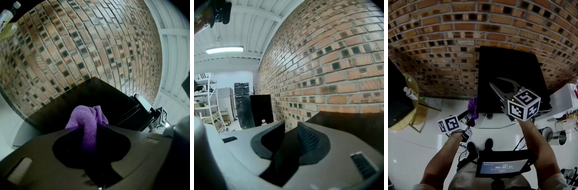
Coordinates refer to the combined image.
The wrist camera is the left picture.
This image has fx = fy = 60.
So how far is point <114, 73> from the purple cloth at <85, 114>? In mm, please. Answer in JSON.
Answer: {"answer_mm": 474}
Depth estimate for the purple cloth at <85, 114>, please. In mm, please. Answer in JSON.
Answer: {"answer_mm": 98}
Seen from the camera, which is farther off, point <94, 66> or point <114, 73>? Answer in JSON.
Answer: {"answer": "point <114, 73>"}
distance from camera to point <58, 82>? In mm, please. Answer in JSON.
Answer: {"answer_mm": 369}
